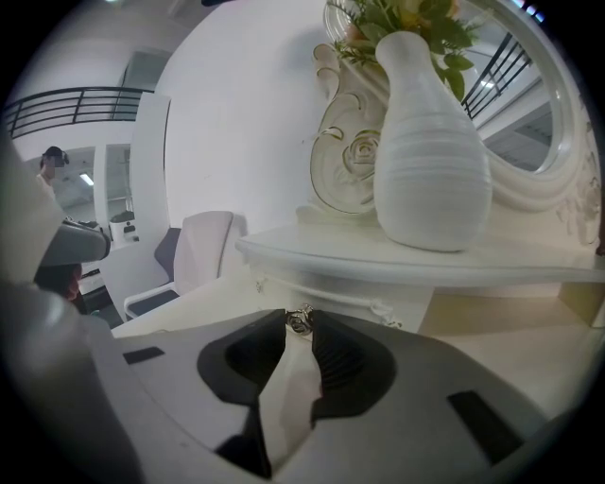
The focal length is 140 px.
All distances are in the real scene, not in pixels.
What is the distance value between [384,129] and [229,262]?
1.288 feet

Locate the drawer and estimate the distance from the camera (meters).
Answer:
(350, 301), 0.098 meters

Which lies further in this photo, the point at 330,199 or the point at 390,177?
the point at 330,199

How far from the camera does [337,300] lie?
0.332 feet

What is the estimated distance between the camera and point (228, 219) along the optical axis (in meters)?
0.339

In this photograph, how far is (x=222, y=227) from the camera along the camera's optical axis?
344mm

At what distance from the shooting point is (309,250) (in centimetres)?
10.6

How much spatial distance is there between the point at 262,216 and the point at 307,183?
0.461ft

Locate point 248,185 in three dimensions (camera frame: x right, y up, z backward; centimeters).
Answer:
(-14.2, 13.8, -34.3)

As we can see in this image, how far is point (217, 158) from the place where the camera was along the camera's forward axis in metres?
0.388

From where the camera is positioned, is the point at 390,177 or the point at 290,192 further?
the point at 290,192

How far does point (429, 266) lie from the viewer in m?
0.064

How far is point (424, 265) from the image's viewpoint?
0.065 meters

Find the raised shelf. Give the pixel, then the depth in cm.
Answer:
(398, 261), 7.3 cm

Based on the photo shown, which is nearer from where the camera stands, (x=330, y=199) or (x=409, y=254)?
(x=409, y=254)

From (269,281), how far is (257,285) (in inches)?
0.73

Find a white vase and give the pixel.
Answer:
(430, 160)

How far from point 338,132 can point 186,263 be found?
0.659 metres

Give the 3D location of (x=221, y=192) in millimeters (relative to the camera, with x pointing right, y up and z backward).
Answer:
(-257, 148, -403)

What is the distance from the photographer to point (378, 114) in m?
0.139
